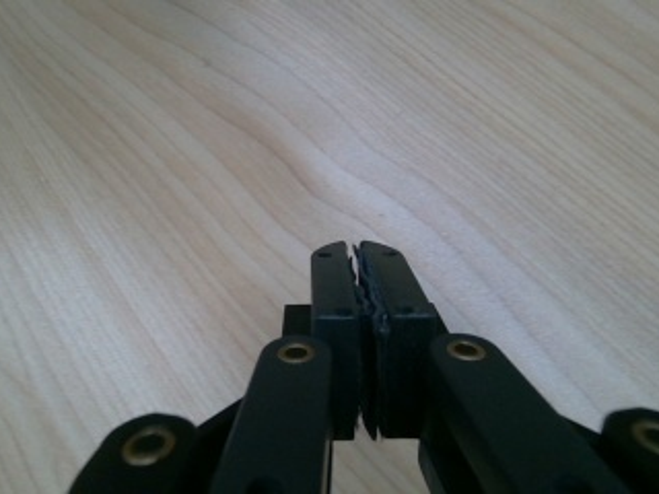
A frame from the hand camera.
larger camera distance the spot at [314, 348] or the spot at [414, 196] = The spot at [414, 196].
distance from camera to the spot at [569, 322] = 5.4 in.
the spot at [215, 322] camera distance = 5.4 in.
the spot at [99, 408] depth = 5.1 in.
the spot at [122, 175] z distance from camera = 6.1 in.
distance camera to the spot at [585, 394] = 5.2 in.
